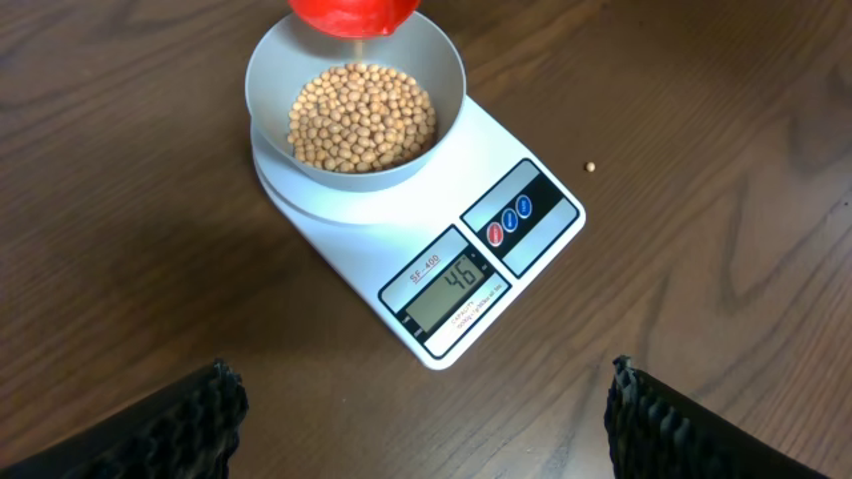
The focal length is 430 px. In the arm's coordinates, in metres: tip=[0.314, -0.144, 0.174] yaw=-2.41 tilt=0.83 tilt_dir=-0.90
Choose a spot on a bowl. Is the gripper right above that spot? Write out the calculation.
Bowl: at (297, 52)
Going straight down, the gripper lands at: (407, 401)
Gap right in the picture ≈ -0.074 m
Gap up in the picture ≈ 0.198 m
Picture right, in the arm's axes = (cos(yaw), sin(yaw)) = (cos(-2.41), sin(-2.41)) = (-0.744, -0.668)
Picture up, in the arm's axes = (-sin(yaw), cos(yaw)) = (0.668, -0.744)
Move = gap right × picture right + gap up × picture up = -0.074 × (-0.744, -0.668) + 0.198 × (0.668, -0.744) = (0.187, -0.098) m
Target = tip + move = (0.314, -0.144) + (0.187, -0.098) = (0.501, -0.242) m
Length of the move = √(0.187² + (-0.098)²) = 0.211 m
Lined up (within 0.02 m)? 0.211 ≥ 0.02, so no
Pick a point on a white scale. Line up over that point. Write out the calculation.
White scale: at (439, 244)
Going straight down, the gripper lands at: (407, 401)
Gap right in the picture ≈ 0.018 m
Gap up in the picture ≈ 0.094 m
Picture right, in the arm's axes = (cos(yaw), sin(yaw)) = (cos(-2.41), sin(-2.41)) = (-0.744, -0.668)
Picture up, in the arm's axes = (-sin(yaw), cos(yaw)) = (0.668, -0.744)
Move = gap right × picture right + gap up × picture up = 0.018 × (-0.744, -0.668) + 0.094 × (0.668, -0.744) = (0.049, -0.082) m
Target = tip + move = (0.314, -0.144) + (0.049, -0.082) = (0.363, -0.226) m
Length of the move = √(0.049² + (-0.082)²) = 0.096 m
Lined up already (within 0.02 m)? 0.096 ≥ 0.02, so no
